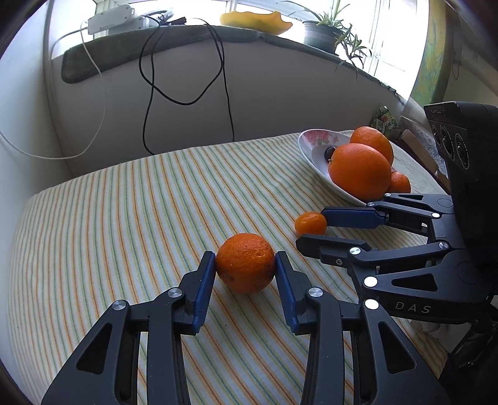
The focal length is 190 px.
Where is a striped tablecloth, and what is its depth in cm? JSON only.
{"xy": [140, 202], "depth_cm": 16.4}
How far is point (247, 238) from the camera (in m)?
0.114
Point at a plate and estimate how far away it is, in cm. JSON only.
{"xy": [307, 146], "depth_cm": 23.6}
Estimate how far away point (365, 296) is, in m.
0.070
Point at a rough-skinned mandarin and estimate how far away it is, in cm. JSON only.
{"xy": [245, 263], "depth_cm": 10.2}
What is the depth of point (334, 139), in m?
0.273
